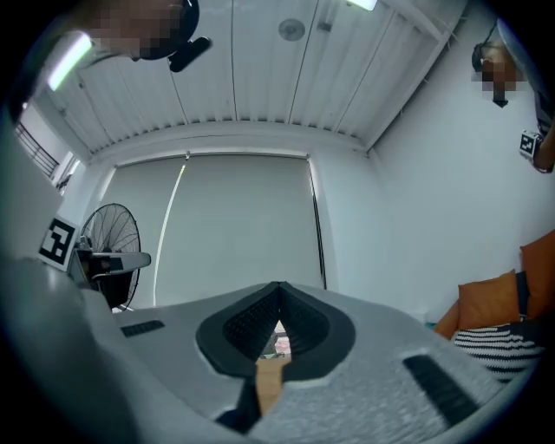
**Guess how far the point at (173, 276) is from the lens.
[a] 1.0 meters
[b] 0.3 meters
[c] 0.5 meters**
[a]

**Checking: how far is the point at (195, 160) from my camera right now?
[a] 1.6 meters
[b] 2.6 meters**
[a]

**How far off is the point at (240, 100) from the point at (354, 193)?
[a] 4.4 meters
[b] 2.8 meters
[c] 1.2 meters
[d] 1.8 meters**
[d]

